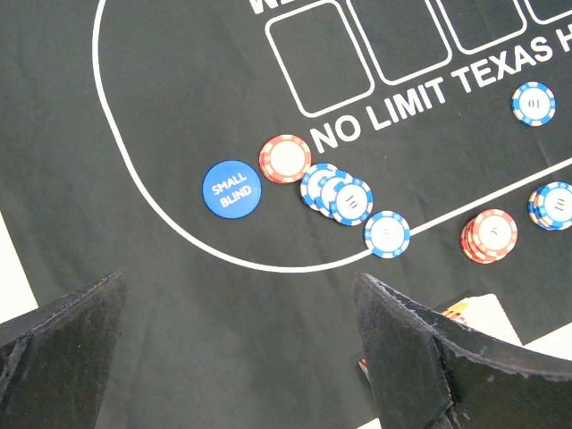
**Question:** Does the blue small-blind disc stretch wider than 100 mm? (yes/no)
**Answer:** No.

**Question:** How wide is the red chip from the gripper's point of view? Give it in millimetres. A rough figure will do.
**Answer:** 43

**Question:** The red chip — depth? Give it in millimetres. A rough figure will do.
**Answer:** 316

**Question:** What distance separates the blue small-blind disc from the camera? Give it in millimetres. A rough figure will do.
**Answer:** 318

